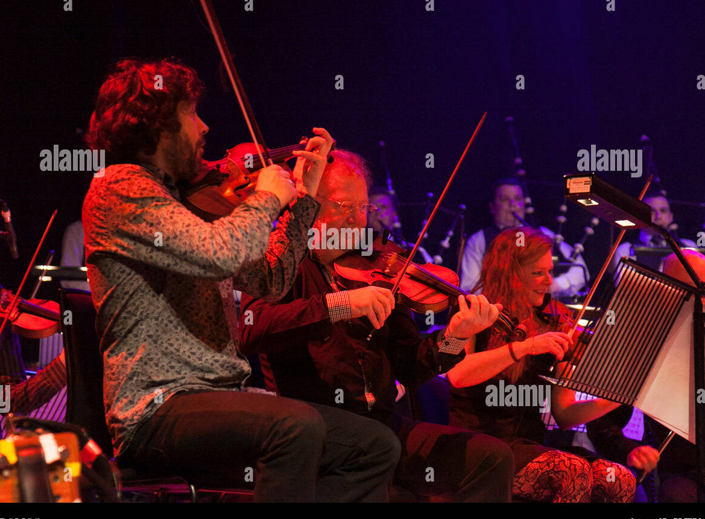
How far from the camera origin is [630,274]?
2290 mm

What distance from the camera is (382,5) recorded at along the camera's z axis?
521 centimetres

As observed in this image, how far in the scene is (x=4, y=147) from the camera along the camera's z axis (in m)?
4.51

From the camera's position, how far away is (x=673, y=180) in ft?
18.8

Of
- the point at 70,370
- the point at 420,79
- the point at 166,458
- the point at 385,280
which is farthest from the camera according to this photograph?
the point at 420,79

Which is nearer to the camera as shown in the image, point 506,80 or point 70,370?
point 70,370

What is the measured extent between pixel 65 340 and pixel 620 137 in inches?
178

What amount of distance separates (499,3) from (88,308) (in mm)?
4304

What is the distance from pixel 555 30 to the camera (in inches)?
220

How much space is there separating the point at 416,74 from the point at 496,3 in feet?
2.71

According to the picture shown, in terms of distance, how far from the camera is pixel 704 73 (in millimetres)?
5522

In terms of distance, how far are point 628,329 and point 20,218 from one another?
3.65 metres

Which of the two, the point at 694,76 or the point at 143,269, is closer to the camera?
the point at 143,269

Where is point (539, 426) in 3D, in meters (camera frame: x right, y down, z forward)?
(0.63, 0.56, 2.66)

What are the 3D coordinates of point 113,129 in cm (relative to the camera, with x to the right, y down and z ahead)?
(-56, -30, 182)

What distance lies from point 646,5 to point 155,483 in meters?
5.13

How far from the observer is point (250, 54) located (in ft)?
16.3

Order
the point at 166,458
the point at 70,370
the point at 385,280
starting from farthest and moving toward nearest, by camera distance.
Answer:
the point at 385,280 > the point at 70,370 > the point at 166,458

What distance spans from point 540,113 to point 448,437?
3770mm

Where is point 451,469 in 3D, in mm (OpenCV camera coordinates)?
(286, 607, 2268)

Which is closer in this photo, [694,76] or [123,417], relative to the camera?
[123,417]

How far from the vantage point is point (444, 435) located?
7.63 ft

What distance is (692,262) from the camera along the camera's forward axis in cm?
302
